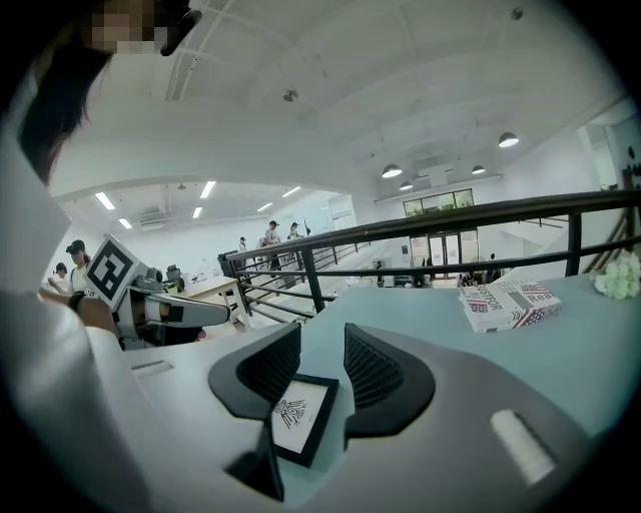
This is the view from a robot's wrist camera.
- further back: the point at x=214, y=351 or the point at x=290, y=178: The point at x=290, y=178
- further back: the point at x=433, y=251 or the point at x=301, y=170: The point at x=433, y=251
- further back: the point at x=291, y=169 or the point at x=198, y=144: The point at x=291, y=169
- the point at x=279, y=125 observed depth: 7.9 feet
